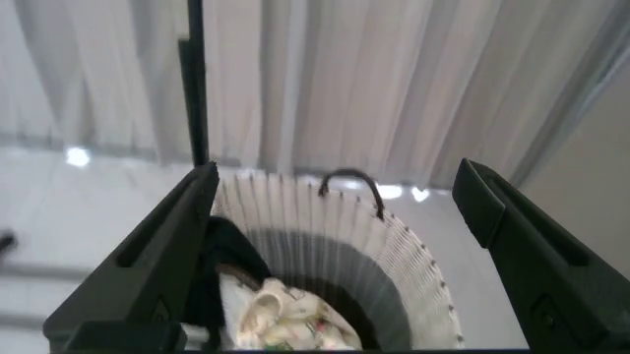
**Question:** how much behind the spot at <451, 332> is the spot at <36, 136>
In millimetres, please.
**Answer:** approx. 941 millimetres

**Question:** How far does the spot at <393, 293> lie from the point of view of this shot? In millimetres, please.
**Answer:** approx. 671 millimetres

**Question:** What's the z-distance of the spot at <305, 275> from the camera? In millimetres, please.
**Answer:** approx. 857 millimetres

**Question:** Checking: how far is the spot at <51, 120> from my camera right now? In millimetres, please.
**Answer:** approx. 1380 millimetres

**Question:** Pick the nearer of the spot at <569, 136> and the spot at <377, 122>.
**Answer:** the spot at <569, 136>

